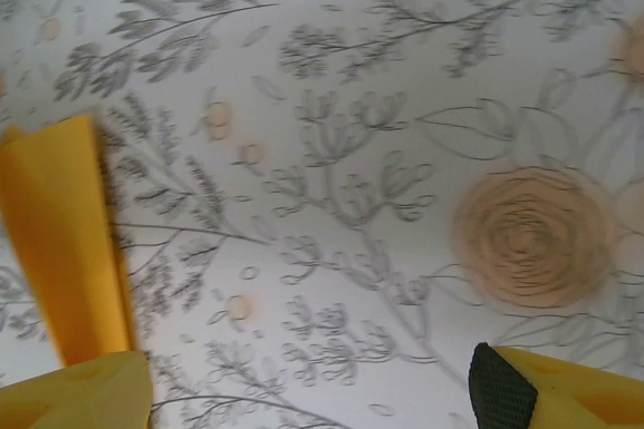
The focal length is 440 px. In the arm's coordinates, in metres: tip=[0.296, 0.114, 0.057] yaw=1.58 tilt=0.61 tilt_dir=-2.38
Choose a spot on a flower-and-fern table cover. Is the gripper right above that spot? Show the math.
Flower-and-fern table cover: at (383, 143)
Spot straight below the gripper: (375, 316)
Gap right in the image: about 0.003 m
Gap up in the image: about 0.053 m
Image right, in the arm's axes = (cos(yaw), sin(yaw)) = (cos(1.58), sin(1.58)) = (-0.009, 1.000)
Image up, in the arm's axes = (-sin(yaw), cos(yaw)) = (-1.000, -0.009)
Move = gap right * image right + gap up * image up = 0.003 * (-0.009, 1.000) + 0.053 * (-1.000, -0.009) = (-0.053, 0.003) m
Target = tip + move = (0.296, 0.114) + (-0.053, 0.003) = (0.243, 0.117) m
Length of the move = sqrt((-0.053)^2 + 0.003^2) = 0.053 m
Lined up (within 0.02 m)? 0.053 >= 0.02, so no
